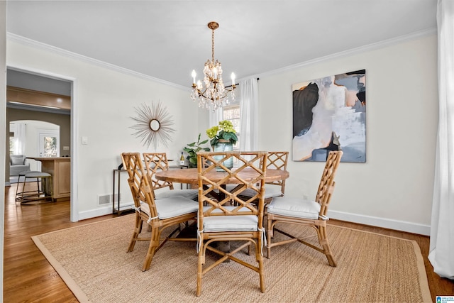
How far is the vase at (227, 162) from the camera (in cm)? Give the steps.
Opposite edges: (222, 139), (222, 171)
Physical size ≈ 33.1 cm
Apparent size = 171 - 139 = 32 px
Focal length ≈ 210 px
Distance = focal length · physical size / apparent size = 210 · 33.1 / 32 = 217.2 cm
